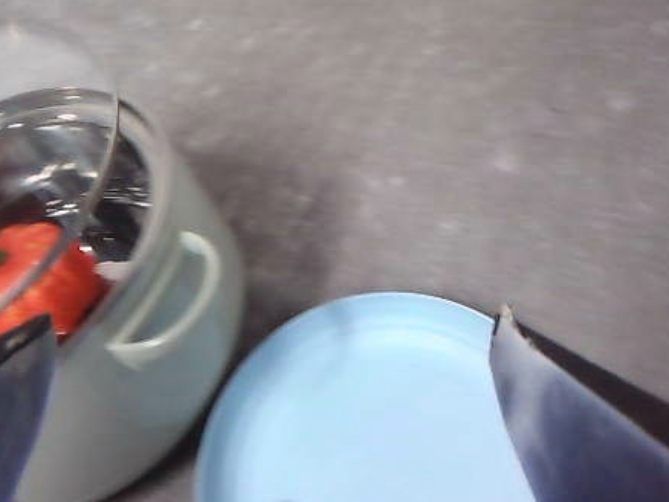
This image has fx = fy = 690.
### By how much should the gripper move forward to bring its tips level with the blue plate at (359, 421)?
Roughly 204 mm

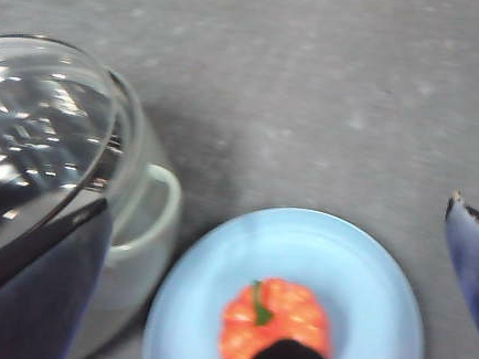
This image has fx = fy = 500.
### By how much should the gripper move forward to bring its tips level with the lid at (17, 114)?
Roughly 308 mm

